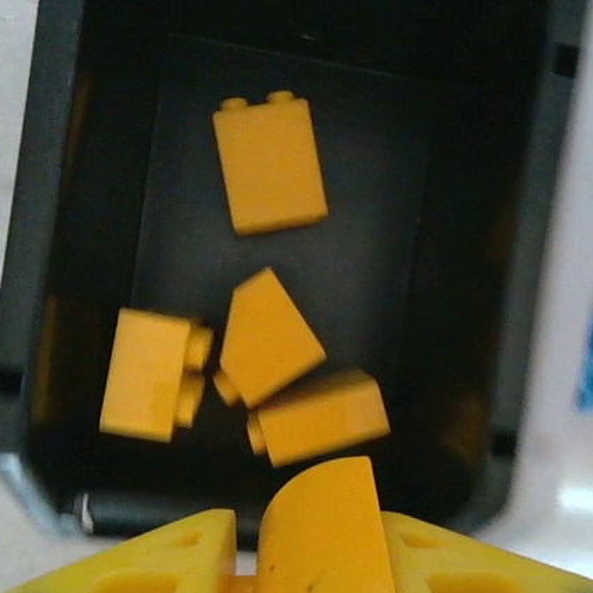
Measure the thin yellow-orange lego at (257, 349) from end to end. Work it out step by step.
Real size ~ 2.9 cm
Edge pixels: (230, 308), (282, 386)
Apparent size = sqrt((282 - 230)**2 + (386 - 308)**2) = 94 px
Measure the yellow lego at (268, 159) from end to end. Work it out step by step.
Real size ~ 4.0 cm
Edge pixels: (259, 105), (281, 227)
Apparent size = sqrt((281 - 259)**2 + (227 - 105)**2) = 124 px
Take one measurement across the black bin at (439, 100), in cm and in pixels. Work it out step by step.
Real size ~ 11.7 cm
Edge pixels: (10, 227), (535, 293)
Apparent size = sqrt((535 - 10)**2 + (293 - 227)**2) = 529 px
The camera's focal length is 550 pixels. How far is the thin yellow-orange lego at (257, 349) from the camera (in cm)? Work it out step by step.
Distance = focal length * real size / apparent size = 550 * 2.9 / 94 = 17.0 cm
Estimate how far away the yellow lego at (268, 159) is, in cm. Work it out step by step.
Distance = focal length * real size / apparent size = 550 * 4.0 / 124 = 17.7 cm
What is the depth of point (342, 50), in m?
0.183
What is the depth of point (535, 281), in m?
0.125
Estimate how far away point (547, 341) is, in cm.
12.6
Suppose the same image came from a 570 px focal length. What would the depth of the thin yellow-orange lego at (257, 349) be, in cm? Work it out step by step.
Distance = focal length * real size / apparent size = 570 * 2.9 / 94 = 17.6 cm
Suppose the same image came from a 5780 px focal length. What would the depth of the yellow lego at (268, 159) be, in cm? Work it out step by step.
Distance = focal length * real size / apparent size = 5780 * 4.0 / 124 = 186.5 cm
